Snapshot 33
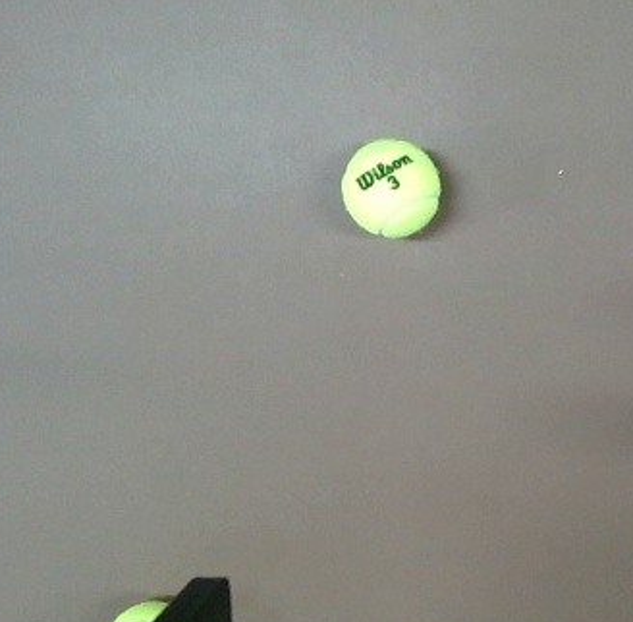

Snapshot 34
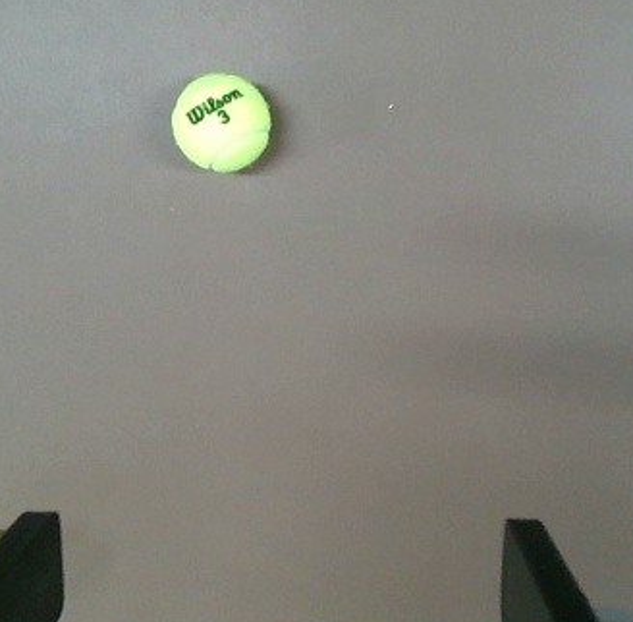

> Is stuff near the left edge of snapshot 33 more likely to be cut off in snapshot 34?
yes
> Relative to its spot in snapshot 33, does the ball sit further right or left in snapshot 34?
left
